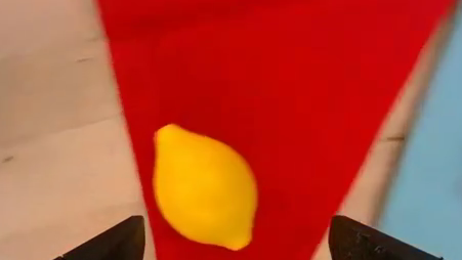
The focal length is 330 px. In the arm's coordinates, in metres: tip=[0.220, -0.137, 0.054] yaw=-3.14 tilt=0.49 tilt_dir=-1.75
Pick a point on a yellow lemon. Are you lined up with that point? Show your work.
Yellow lemon: at (206, 199)
Spot straight below the gripper: (218, 224)
Offset right in the picture ≈ -0.005 m
Offset up in the picture ≈ 0.010 m
Picture right, in the arm's axes = (cos(yaw), sin(yaw)) = (cos(-3.14), sin(-3.14)) = (-1.000, -0.002)
Picture up, in the arm's axes = (-sin(yaw), cos(yaw)) = (0.002, -1.000)
Move = offset right * picture right + offset up * picture up = -0.005 * (-1.000, -0.002) + 0.010 * (0.002, -1.000) = (0.005, -0.010) m
New position = tip + move = (0.220, -0.137) + (0.005, -0.010) = (0.225, -0.147) m
Distance to move = sqrt(0.005^2 + (-0.010)^2) = 0.011 m
Lined up (within 0.02 m)? 0.011 < 0.02, so yes
